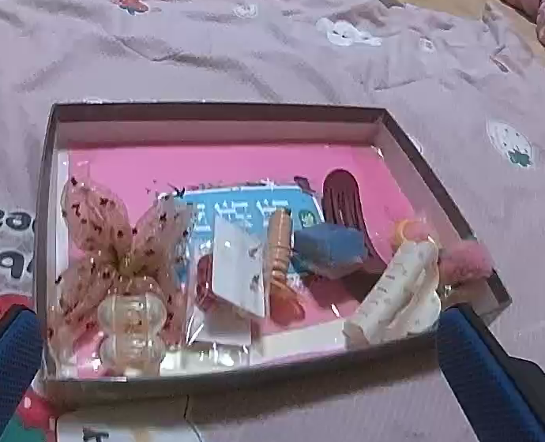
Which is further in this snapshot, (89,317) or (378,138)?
(378,138)

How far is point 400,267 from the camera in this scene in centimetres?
30.6

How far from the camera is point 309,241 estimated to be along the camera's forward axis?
0.32 metres

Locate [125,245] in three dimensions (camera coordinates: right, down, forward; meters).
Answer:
(-0.087, 0.015, 0.279)

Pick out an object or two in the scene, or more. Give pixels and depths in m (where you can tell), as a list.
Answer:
- orange spiral clip (280,252): 0.324 m
- shallow cardboard box (229,123): 0.408 m
- pink pompom (466,263): 0.322 m
- dotted mesh bow (118,259)

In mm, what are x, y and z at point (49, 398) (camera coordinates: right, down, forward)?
(-118, 99, 231)

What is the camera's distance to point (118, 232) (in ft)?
0.90

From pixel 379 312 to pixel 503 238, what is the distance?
18.9cm

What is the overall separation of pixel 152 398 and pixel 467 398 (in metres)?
0.20

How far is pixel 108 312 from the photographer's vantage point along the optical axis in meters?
0.25

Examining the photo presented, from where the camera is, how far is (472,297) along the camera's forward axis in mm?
335

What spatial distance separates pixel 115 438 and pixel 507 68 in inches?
29.18

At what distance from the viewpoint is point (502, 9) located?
1.01m

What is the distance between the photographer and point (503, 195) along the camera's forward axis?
0.45 meters

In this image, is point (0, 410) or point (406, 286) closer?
point (0, 410)

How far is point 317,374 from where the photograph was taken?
27.7 centimetres

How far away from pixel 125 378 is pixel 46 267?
0.302 ft

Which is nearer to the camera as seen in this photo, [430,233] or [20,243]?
[20,243]
